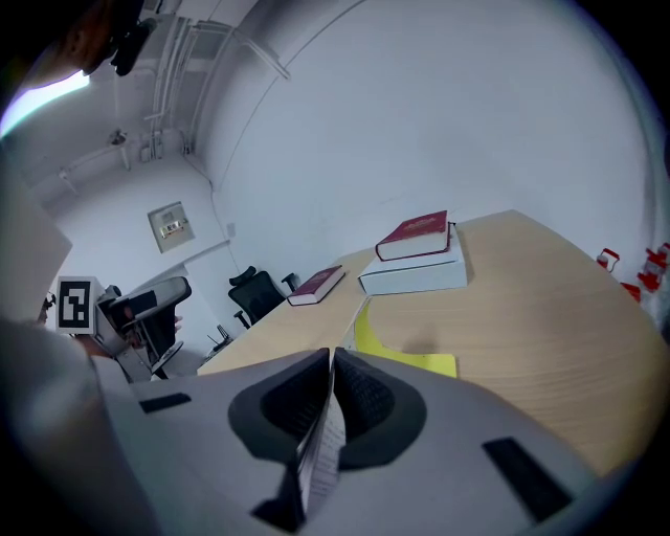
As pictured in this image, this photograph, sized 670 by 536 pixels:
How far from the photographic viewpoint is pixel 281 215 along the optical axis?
47.29 inches

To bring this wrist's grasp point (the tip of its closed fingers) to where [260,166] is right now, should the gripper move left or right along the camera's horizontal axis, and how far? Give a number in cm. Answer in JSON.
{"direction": "left", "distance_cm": 58.4}

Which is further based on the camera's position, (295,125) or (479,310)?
(295,125)

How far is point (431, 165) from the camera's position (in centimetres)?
55.2

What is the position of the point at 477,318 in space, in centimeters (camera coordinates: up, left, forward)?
(-7.3, -21.8, 18.5)

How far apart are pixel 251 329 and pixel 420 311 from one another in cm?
59.1

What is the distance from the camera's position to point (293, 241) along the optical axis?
1273 mm

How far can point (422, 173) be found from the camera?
59.0 centimetres

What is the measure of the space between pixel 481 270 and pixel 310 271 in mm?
1192

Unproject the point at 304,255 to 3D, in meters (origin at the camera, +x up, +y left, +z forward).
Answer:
(0.120, 0.244, 1.285)

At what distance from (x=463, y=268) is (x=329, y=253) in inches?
36.60

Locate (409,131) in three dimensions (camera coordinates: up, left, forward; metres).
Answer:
(0.609, -0.332, 0.520)

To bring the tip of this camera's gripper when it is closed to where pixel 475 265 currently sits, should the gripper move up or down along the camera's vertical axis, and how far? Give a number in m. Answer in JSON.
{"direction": "up", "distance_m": 0.065}

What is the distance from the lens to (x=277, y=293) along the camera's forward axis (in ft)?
5.673

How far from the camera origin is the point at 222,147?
3.922 feet

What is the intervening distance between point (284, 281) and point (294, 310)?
1008 mm

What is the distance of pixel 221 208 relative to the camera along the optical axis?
170.4 cm

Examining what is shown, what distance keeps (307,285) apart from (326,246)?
548 mm

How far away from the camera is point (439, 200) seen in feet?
1.989

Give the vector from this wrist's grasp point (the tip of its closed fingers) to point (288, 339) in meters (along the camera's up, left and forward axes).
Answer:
(-0.129, 0.112, 0.283)

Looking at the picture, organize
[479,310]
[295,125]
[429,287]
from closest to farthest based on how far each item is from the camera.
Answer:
[479,310], [429,287], [295,125]

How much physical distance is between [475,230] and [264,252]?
1717 millimetres

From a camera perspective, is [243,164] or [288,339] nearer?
[288,339]

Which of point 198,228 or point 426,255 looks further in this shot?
point 198,228

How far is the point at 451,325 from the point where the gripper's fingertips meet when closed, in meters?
0.216

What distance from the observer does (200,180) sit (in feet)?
5.079

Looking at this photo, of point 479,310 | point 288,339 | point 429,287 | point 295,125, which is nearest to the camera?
point 479,310
